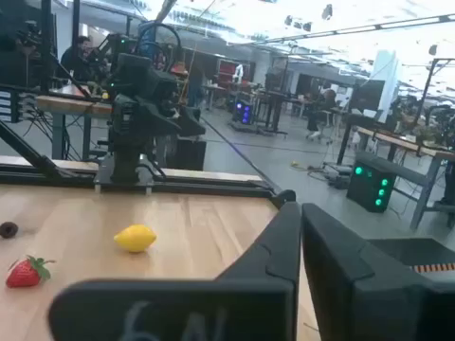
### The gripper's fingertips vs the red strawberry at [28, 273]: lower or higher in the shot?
higher

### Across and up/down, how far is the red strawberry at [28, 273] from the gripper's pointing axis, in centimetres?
30.1 centimetres to the left, then 19.5 centimetres down

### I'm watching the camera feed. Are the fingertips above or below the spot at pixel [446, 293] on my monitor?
above

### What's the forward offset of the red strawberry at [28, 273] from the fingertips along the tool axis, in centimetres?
21.0 centimetres

